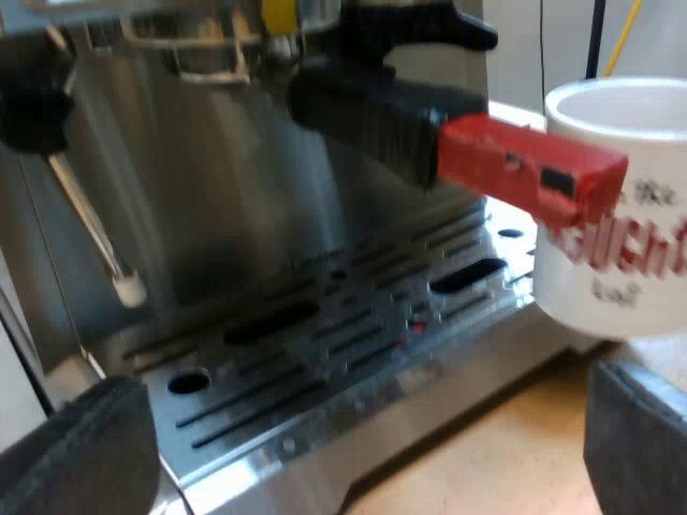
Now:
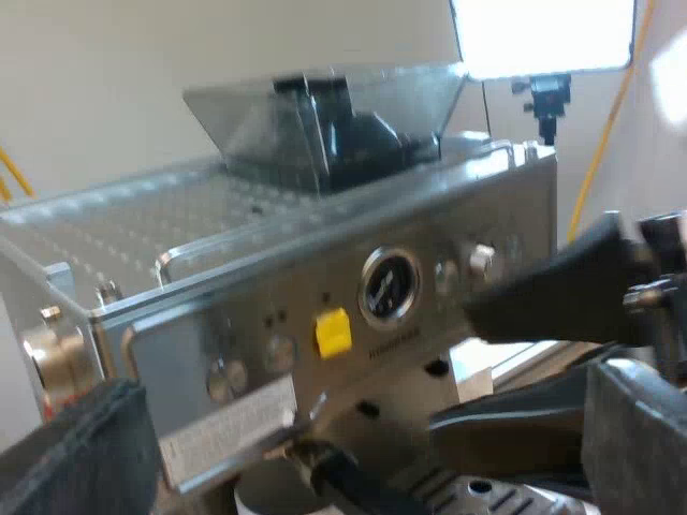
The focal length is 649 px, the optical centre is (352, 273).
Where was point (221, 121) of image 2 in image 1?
out of view
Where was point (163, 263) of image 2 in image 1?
out of view
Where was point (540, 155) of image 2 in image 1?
out of view
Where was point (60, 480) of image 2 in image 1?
on the gripper
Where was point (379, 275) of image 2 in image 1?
out of view
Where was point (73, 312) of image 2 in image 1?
out of view
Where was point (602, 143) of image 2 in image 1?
out of view
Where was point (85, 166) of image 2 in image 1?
out of view
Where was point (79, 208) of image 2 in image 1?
out of view
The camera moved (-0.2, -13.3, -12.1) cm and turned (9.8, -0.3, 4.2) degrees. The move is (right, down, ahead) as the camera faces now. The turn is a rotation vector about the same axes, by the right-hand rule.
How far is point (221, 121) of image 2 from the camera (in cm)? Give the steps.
Same point in image 1: out of view, so can't triangulate
Depth ≈ 44.8 cm
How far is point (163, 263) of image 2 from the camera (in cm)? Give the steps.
Same point in image 1: out of view, so can't triangulate
Depth ≈ 27.9 cm
